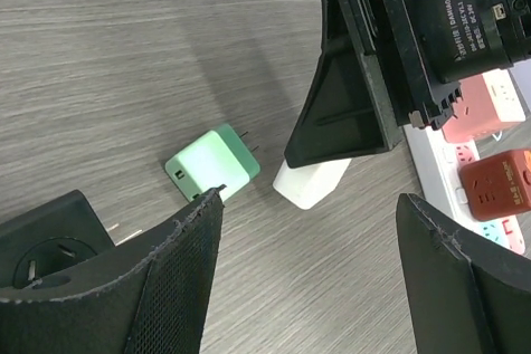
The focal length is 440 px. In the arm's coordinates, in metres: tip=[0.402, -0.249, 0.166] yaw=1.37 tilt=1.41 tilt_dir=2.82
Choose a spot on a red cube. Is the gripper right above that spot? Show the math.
Red cube: pixel (504, 184)
Spot straight below the gripper: (164, 278)
Gap right in the image ≈ 0.267 m
Gap up in the image ≈ 0.102 m
Image right, in the arm's axes = (cos(yaw), sin(yaw)) = (cos(1.37), sin(1.37)) = (0.199, 0.980)
Image up, in the arm's axes = (-sin(yaw), cos(yaw)) = (-0.980, 0.199)
Move = gap right × image right + gap up × image up = 0.267 × (0.199, 0.980) + 0.102 × (-0.980, 0.199) = (-0.047, 0.282) m
New position = tip + move = (0.402, -0.249) + (-0.047, 0.282) = (0.355, 0.033) m
Length of the move = √((-0.047)² + 0.282²) = 0.286 m
Lined up (within 0.02 m)? 0.286 ≥ 0.02, so no
